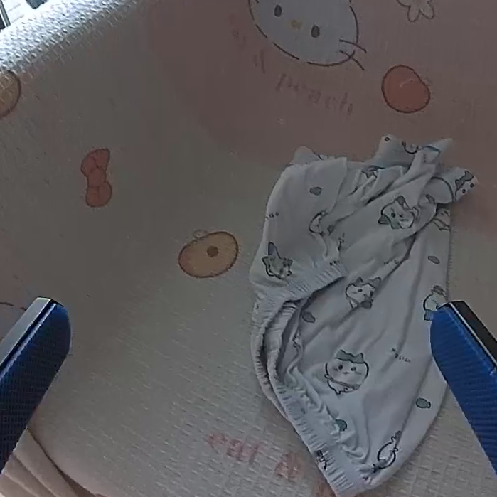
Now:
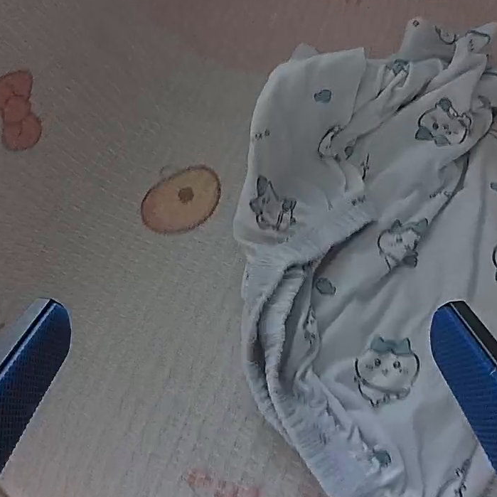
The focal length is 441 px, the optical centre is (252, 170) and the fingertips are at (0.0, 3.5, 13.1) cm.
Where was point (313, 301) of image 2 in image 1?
[299, 325]
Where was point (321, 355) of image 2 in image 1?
[303, 359]
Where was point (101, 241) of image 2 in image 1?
[148, 278]
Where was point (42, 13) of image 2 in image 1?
[120, 109]
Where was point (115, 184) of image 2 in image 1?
[161, 239]
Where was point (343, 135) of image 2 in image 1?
[327, 218]
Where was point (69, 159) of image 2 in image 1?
[129, 218]
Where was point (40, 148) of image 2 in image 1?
[110, 207]
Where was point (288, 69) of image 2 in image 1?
[293, 171]
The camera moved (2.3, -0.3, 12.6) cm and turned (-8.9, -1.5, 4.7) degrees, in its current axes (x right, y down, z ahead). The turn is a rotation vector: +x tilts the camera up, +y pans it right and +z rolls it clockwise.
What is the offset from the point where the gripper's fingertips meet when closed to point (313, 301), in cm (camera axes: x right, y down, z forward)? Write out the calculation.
Same point in image 1: (299, 325)
Lens distortion: too large to triangulate
Depth ~ 23.7 cm
Right of the camera ~ 3.4 cm
Down from the camera ~ 7.3 cm
Offset = (right, down, depth) - fingertips = (3.4, 7.3, 23.7) - (0.0, 3.5, 13.1) = (3.4, 3.8, 10.6) cm
Is that point where the fingertips would close? no
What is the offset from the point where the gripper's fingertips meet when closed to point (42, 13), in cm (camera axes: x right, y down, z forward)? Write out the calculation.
Same point in image 1: (120, 109)
Lens distortion: too large to triangulate
Depth ~ 25.7 cm
Right of the camera ~ -14.0 cm
Down from the camera ~ -10.5 cm
Offset = (right, down, depth) - fingertips = (-14.0, -10.5, 25.7) - (0.0, 3.5, 13.1) = (-14.0, -14.0, 12.6) cm
Is that point where the fingertips would close? no
